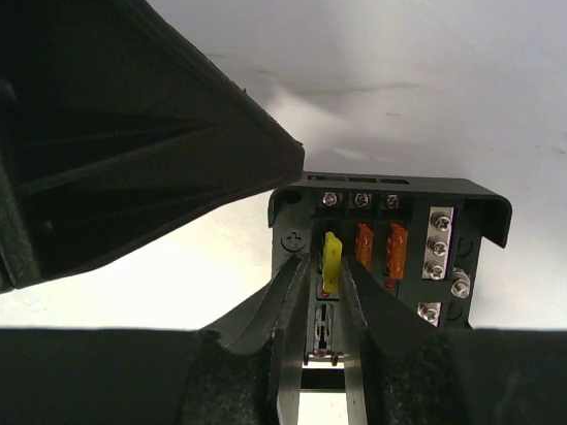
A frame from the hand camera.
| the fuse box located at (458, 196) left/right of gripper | right |
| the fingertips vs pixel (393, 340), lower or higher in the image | higher |
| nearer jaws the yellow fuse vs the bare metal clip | yellow fuse |
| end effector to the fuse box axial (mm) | 16 |
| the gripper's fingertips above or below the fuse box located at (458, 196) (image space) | below |
